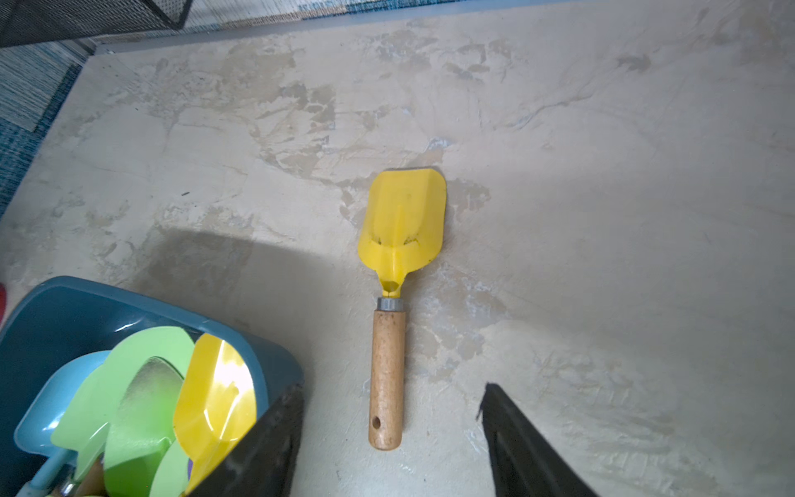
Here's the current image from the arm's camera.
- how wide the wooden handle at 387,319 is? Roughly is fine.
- about 2 centimeters
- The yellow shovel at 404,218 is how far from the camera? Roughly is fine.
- about 21 centimeters
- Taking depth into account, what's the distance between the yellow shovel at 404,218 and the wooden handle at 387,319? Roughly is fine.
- about 7 centimeters
